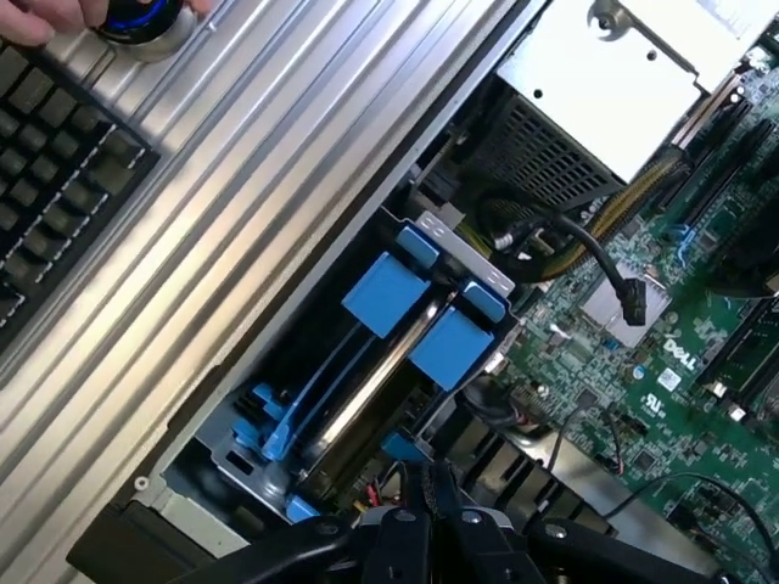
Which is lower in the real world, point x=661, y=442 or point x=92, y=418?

point x=92, y=418

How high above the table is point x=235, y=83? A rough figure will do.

about 0.00 metres

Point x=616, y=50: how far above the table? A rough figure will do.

about 0.17 metres

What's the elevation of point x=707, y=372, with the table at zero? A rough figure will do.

about 0.03 metres

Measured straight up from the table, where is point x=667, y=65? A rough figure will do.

about 0.17 metres

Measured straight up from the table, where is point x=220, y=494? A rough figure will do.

about 0.16 metres

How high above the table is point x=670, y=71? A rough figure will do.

about 0.17 metres

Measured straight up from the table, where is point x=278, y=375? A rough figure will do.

about 0.11 metres

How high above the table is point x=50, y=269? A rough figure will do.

about 0.02 metres

